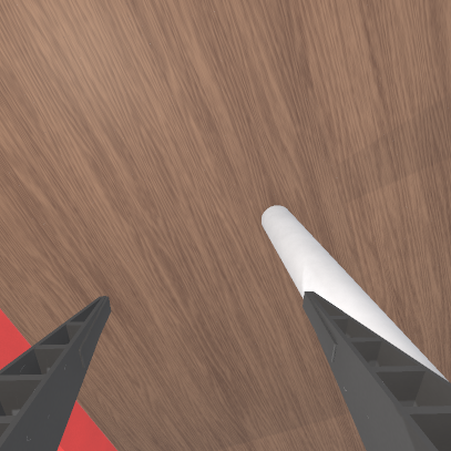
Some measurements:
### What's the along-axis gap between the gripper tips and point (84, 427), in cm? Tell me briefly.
About 2.7 cm, forward only.

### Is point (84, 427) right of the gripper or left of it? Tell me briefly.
Easy: left.

